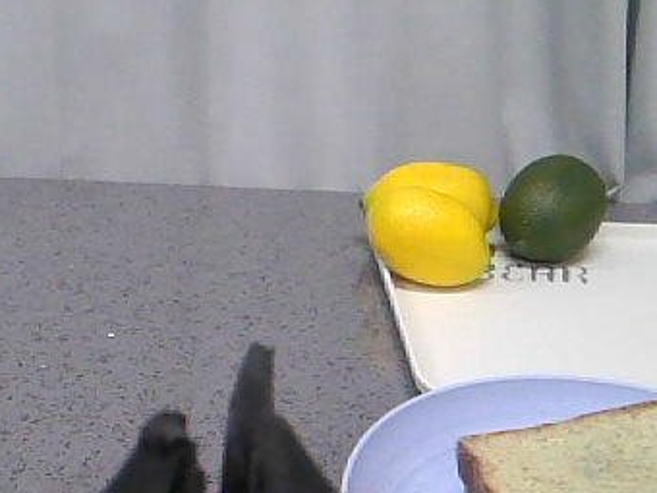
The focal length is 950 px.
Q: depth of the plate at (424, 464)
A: Approx. 16.5 in.
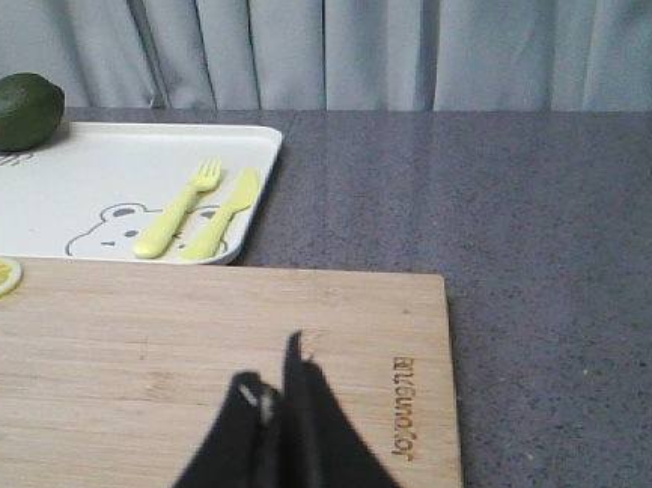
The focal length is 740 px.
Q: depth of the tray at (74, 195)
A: Approx. 23.1 in.
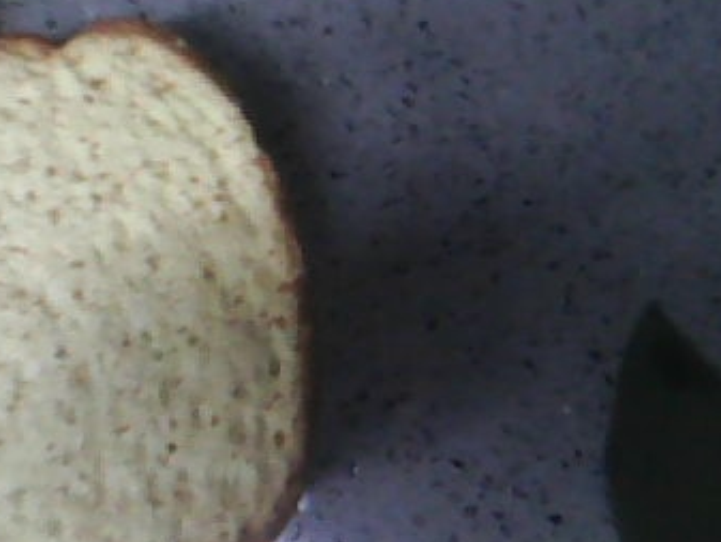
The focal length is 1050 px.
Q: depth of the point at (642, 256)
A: Approx. 8.7 in.
